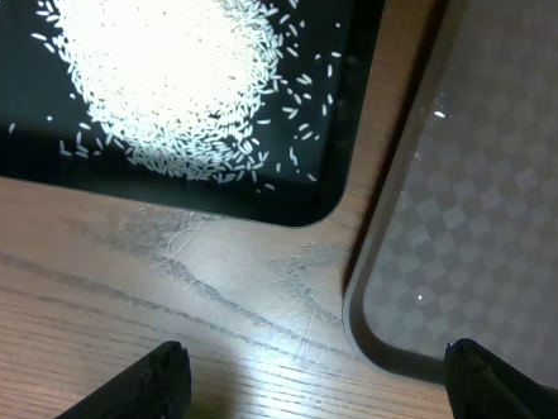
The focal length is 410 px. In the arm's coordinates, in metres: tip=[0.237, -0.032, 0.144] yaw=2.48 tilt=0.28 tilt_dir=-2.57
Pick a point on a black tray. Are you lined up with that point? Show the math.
Black tray: at (17, 89)
Spot straight below the gripper: (289, 234)
Offset right in the picture ~ -0.145 m
Offset up in the picture ~ 0.077 m
Picture right, in the arm's axes = (cos(yaw), sin(yaw)) = (cos(2.48), sin(2.48)) = (-0.789, 0.614)
Picture up, in the arm's axes = (-sin(yaw), cos(yaw)) = (-0.614, -0.789)
Move = offset right * picture right + offset up * picture up = -0.145 * (-0.789, 0.614) + 0.077 * (-0.614, -0.789) = (0.067, -0.150) m
Target = tip + move = (0.237, -0.032) + (0.067, -0.150) = (0.304, -0.182) m
Distance to move = sqrt(0.067**2 + (-0.150)**2) = 0.164 m
Lined up (within 0.02 m)? 0.164 >= 0.02, so no
